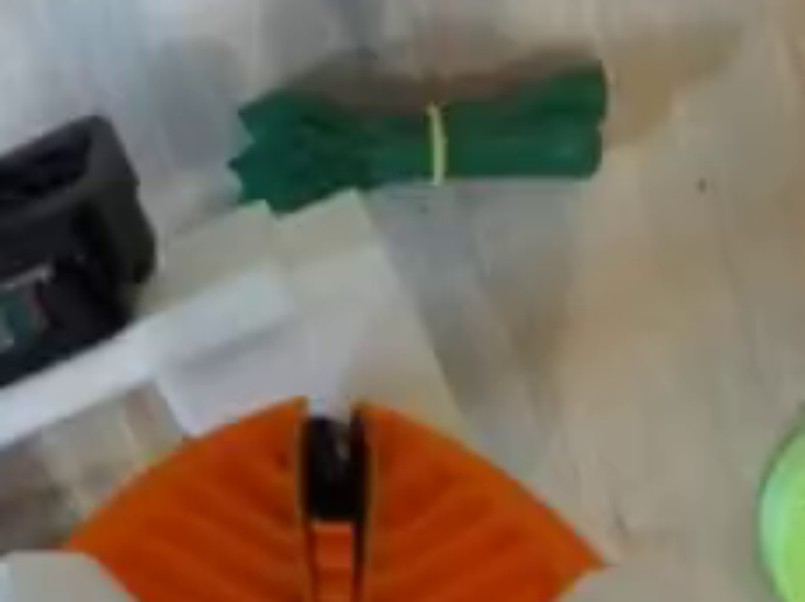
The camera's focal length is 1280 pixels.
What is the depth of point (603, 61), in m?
0.344
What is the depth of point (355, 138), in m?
0.331
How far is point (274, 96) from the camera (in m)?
0.342
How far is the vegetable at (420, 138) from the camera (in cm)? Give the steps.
Real span ≈ 9.4 cm
Endpoints: (238, 152), (601, 125)
Apparent span = sqrt((601 - 238)^2 + (152 - 125)^2) = 364 px
Distance = focal length * real span / apparent span = 1280 * 9.4 / 364 = 33.1 cm
